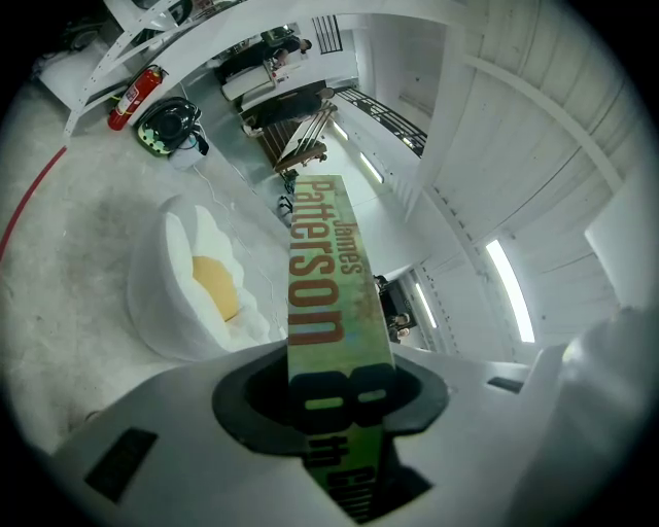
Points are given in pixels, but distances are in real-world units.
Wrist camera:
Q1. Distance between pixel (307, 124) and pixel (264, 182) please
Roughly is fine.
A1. Somewhere around 3.0 m.

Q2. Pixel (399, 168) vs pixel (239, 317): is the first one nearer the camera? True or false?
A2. False

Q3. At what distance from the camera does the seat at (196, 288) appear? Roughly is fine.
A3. About 0.3 m from the camera.

